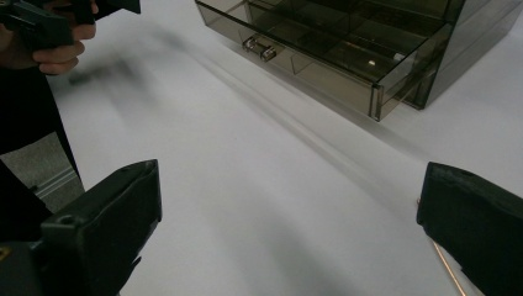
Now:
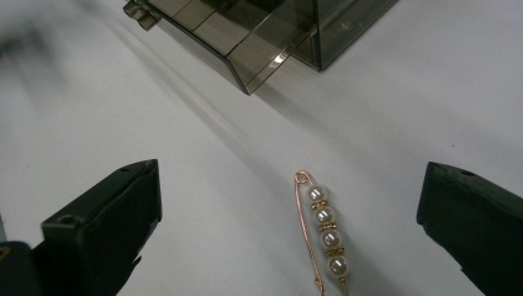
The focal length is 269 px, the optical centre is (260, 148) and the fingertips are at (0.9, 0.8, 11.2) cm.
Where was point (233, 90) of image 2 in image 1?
[339, 121]
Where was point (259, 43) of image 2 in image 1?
[394, 78]
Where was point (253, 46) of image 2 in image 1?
[391, 79]
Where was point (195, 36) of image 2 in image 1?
[337, 65]
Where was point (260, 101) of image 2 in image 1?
[365, 133]
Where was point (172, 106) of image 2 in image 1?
[272, 132]
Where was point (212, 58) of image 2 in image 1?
[348, 86]
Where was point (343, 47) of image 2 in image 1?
[439, 91]
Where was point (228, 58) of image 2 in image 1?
[378, 84]
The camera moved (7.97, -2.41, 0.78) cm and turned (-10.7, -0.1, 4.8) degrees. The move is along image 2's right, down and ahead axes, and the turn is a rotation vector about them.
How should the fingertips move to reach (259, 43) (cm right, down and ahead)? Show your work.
Same point in image 1: (394, 78)
Lens distortion: small
Corrected for the turn = (394, 78) rotated by (10.7, 0.1, -4.8) degrees = (396, 9)
Shift in x = 396 - 259 = 137 px
Pixels from centre = 396 - 260 = 136 px
Depth = (focal length * move right - pixels from centre * move ahead) / shift = (269 * 7.97 - 136 * 0.78) / 137 = (2143.93 - 106.08) / 137 = 2037.85 / 137 = 14.9 cm
Right of the camera = (x - centre x) * depth / focal length = (259 - 260) * 14.9 / 269 = -0.1 cm
Down from the camera = (y - centre y) * depth / focal length = (43 - 148) * 14.9 / 269 = -5.8 cm
Offset = (right, down, depth) - fingertips = (-0.1, -5.8, 14.9) - (0.9, 0.8, 11.2) = (-1.0, -6.6, 3.7) cm
Between the fingers? no
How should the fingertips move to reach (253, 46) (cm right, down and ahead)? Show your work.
Same point in image 1: (391, 79)
Lens distortion: small
Corrected for the turn = (391, 79) rotated by (10.7, 0.1, -4.8) degrees = (392, 10)
Shift in x = 392 - 253 = 139 px
Pixels from centre = 392 - 260 = 132 px
Depth = (focal length * move right - pixels from centre * move ahead) / shift = (269 * 7.97 - 132 * 0.78) / 139 = (2143.93 - 102.96) / 139 = 2040.97 / 139 = 14.7 cm
Right of the camera = (x - centre x) * depth / focal length = (253 - 260) * 14.7 / 269 = -0.4 cm
Down from the camera = (y - centre y) * depth / focal length = (46 - 148) * 14.7 / 269 = -5.6 cm
Offset = (right, down, depth) - fingertips = (-0.4, -5.6, 14.7) - (0.9, 0.8, 11.2) = (-1.3, -6.4, 3.5) cm
Between the fingers? no
